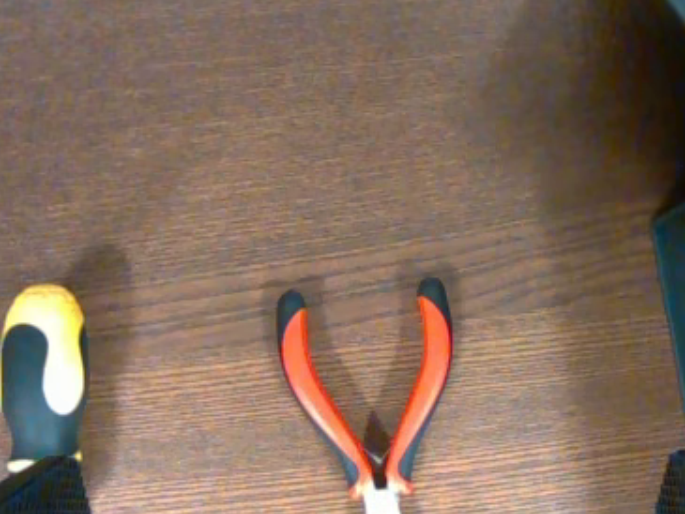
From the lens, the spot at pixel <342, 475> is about 23.7 cm away.
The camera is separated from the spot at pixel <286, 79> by 27.1 cm.
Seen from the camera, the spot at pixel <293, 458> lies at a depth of 23.9 cm.
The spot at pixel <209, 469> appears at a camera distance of 23.9 cm.
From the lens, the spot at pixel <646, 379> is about 24.1 cm away.
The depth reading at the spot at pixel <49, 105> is 27.1 cm.
